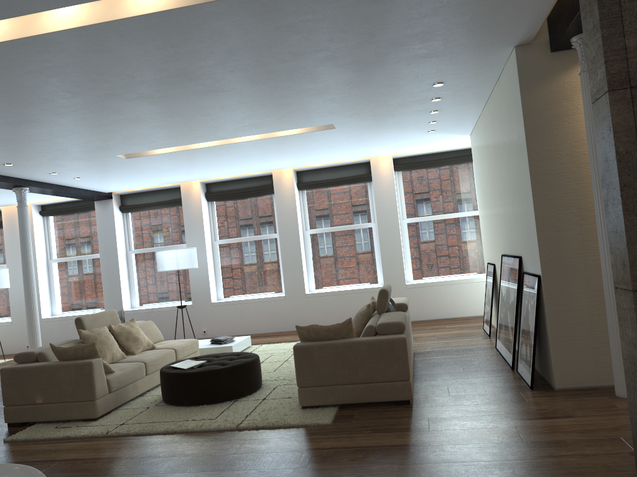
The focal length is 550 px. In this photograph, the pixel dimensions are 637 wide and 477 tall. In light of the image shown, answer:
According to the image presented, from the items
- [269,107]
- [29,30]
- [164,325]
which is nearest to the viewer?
[29,30]

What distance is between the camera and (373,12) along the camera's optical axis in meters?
3.82

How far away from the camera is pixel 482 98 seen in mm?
6494

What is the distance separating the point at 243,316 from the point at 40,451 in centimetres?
596

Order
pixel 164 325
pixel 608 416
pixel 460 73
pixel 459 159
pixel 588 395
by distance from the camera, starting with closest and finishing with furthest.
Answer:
1. pixel 608 416
2. pixel 588 395
3. pixel 460 73
4. pixel 459 159
5. pixel 164 325

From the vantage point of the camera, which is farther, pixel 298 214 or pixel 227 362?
pixel 298 214

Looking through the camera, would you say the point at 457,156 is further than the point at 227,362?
Yes

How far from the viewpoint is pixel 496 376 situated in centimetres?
538

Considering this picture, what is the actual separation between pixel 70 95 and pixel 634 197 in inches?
175

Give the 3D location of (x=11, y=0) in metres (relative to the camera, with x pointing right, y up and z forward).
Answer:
(-1.75, 1.36, 3.15)

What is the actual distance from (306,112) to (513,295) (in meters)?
3.02

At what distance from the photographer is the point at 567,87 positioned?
4.73 metres

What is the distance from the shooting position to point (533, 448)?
11.5 feet

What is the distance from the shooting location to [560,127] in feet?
15.5

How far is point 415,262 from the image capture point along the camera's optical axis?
10187 mm

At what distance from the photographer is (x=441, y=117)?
23.7 ft

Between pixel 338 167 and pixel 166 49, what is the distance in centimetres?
650

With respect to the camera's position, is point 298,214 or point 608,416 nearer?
point 608,416

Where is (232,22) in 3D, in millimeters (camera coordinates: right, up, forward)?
(-583, 1468, 3735)

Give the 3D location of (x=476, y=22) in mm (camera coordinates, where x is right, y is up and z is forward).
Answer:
(1199, 1643, 4193)

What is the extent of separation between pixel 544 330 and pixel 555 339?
185 millimetres

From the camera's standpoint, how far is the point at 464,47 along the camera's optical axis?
4.71m

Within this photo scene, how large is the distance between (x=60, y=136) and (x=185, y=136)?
4.61ft
